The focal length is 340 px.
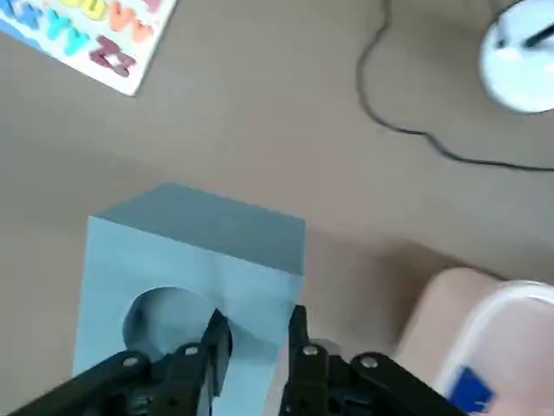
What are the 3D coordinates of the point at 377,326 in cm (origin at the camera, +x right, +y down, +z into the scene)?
(14.3, 16.9, 47.9)

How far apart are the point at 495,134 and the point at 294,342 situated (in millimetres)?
460

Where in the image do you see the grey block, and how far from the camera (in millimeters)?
[191, 252], 137 millimeters

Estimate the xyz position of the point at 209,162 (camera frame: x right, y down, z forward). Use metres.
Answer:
(-0.088, -0.059, 0.448)

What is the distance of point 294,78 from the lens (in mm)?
436

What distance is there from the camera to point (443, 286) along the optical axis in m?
0.423

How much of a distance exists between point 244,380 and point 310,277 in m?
0.326

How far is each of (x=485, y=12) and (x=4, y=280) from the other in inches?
28.60

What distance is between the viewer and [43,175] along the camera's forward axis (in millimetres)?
447

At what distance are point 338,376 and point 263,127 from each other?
376 mm

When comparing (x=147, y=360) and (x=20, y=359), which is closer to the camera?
(x=147, y=360)

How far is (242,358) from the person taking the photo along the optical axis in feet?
0.482

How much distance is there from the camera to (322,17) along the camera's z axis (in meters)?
0.427

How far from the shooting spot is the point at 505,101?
432 mm

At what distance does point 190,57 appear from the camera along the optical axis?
431 mm

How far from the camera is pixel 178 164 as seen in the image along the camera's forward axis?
1.468 feet

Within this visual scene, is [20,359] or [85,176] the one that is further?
[20,359]

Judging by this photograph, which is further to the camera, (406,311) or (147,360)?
(406,311)
